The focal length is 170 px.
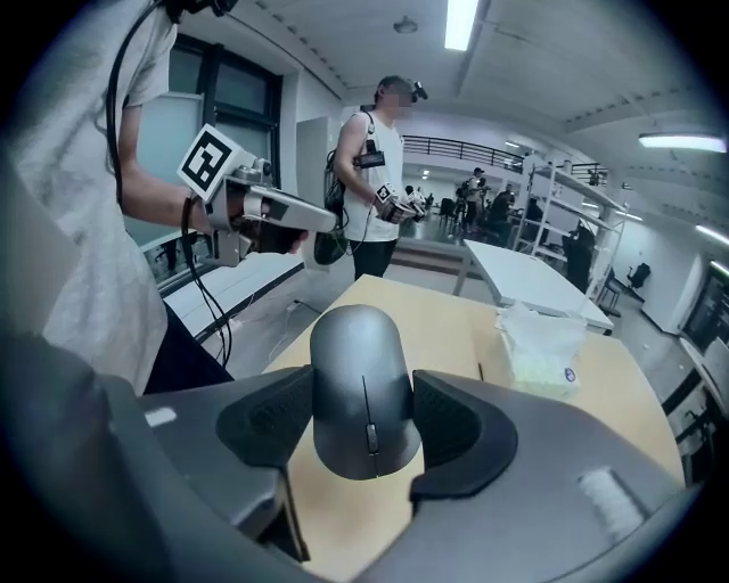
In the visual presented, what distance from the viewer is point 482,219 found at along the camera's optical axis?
3346mm

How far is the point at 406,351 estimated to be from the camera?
287 millimetres

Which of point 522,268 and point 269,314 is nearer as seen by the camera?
point 522,268

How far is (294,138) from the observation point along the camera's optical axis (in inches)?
62.71

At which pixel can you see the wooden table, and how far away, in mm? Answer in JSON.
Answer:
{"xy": [456, 325], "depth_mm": 349}

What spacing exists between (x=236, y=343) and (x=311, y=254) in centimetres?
135.9

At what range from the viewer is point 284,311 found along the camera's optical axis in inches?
58.86

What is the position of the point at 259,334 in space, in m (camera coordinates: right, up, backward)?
(-0.861, -0.411, -1.235)

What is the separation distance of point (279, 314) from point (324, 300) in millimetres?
450

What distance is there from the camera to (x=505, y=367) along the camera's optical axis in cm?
17.9

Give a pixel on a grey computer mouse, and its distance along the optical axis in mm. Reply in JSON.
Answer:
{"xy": [362, 393], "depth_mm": 79}

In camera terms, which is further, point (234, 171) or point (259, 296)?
point (259, 296)

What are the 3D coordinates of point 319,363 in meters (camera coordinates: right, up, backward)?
(-0.026, -0.046, -0.091)

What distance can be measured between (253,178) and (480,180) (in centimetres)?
464.4

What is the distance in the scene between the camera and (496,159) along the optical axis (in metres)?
4.588

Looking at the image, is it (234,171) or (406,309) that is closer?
(234,171)

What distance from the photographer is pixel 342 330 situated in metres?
0.099

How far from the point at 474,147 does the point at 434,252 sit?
5.638 meters

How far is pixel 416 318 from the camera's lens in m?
0.366
